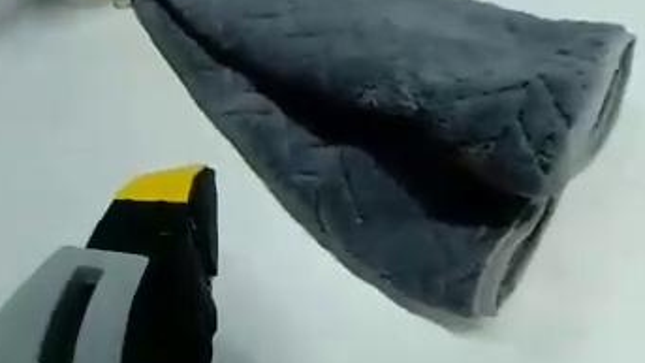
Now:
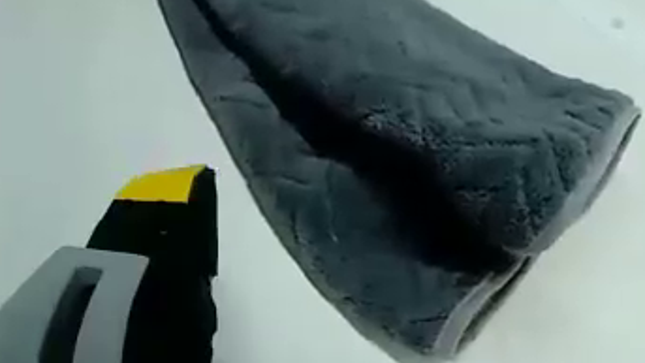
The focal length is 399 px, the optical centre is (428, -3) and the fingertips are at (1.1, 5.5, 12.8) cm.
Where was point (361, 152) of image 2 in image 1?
[365, 131]
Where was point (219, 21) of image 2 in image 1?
[211, 42]
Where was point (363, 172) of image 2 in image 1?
[372, 149]
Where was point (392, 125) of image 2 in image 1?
[385, 97]
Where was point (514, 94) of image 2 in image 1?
[505, 47]
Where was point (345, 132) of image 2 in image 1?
[346, 116]
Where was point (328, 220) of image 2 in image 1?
[350, 205]
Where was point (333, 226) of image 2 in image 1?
[356, 209]
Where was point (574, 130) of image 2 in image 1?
[567, 67]
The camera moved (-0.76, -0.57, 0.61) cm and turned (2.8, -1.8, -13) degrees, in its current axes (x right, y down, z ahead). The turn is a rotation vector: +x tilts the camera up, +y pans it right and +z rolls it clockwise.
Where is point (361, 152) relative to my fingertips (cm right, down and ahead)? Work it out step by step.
Same point in image 1: (365, 131)
Lens distortion: too large to triangulate
Estimated depth ≈ 15.0 cm
Right of the camera ≈ -2.7 cm
Down from the camera ≈ 6.2 cm
From the fingertips = (right, down, depth) - fingertips = (-2.7, 6.2, 15.0) - (1.1, 5.5, 12.8) = (-3.8, 0.7, 2.2) cm
Is that point where the fingertips would close? no
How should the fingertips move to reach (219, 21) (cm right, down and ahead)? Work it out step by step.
Same point in image 1: (211, 42)
Lens distortion: too large to triangulate
Estimated depth ≈ 20.1 cm
Right of the camera ≈ -11.7 cm
Down from the camera ≈ 1.3 cm
From the fingertips = (right, down, depth) - fingertips = (-11.7, 1.3, 20.1) - (1.1, 5.5, 12.8) = (-12.8, -4.2, 7.3) cm
Is that point where the fingertips would close? no
